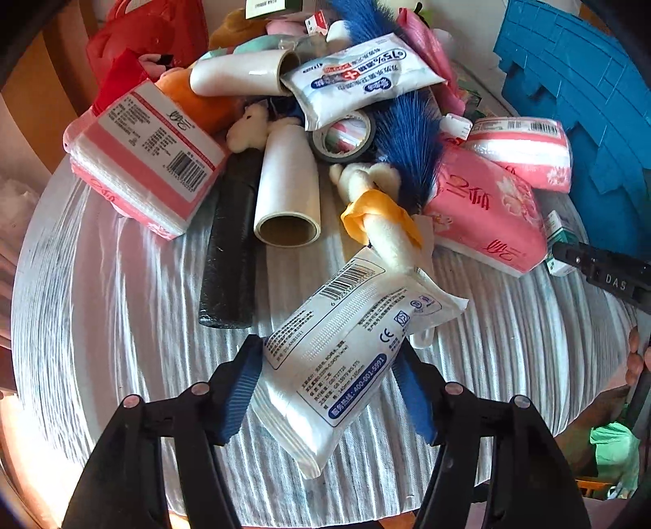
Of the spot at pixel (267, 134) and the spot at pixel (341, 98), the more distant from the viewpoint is the spot at pixel (267, 134).
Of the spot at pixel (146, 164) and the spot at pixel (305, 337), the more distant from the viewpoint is the spot at pixel (146, 164).
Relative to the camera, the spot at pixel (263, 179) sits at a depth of 175 millimetres.
